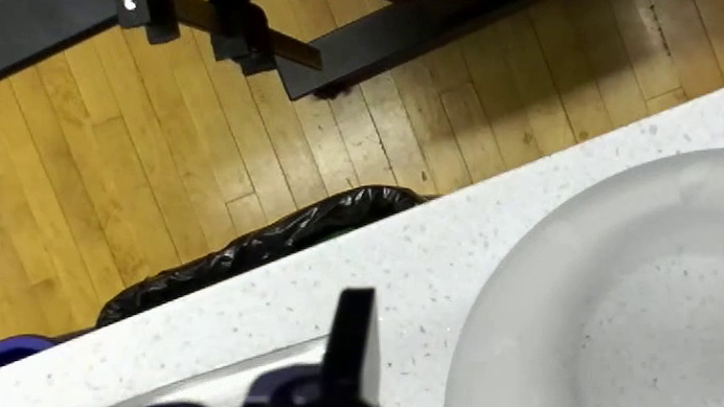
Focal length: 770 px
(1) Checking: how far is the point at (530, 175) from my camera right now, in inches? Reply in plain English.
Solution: Somewhere near 13.5 in.
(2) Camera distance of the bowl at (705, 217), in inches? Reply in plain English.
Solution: It's 12.7 in away.
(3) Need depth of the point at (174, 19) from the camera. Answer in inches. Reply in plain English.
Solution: Its depth is about 15.7 in.
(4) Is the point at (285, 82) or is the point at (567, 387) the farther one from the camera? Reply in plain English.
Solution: The point at (285, 82) is further.
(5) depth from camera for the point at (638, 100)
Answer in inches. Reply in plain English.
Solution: 46.5 in.
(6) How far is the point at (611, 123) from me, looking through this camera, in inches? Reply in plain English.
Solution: I'd say 46.9 in.
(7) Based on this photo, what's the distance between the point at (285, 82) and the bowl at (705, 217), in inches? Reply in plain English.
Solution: I get 38.1 in.
